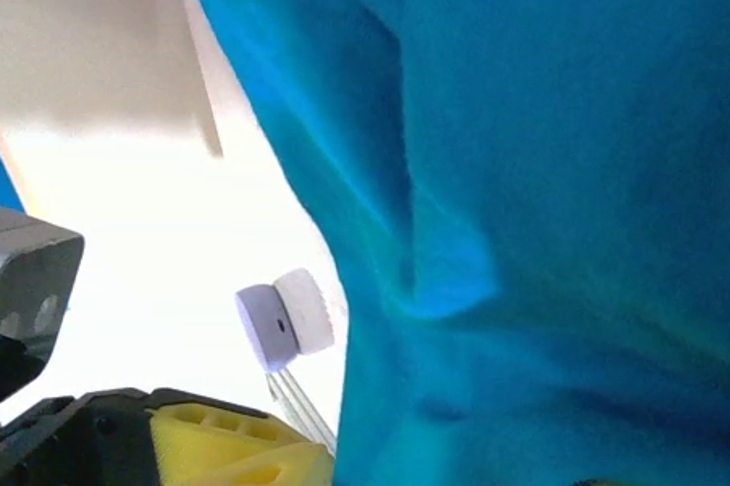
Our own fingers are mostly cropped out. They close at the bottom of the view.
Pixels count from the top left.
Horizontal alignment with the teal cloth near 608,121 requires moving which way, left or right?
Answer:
Right.
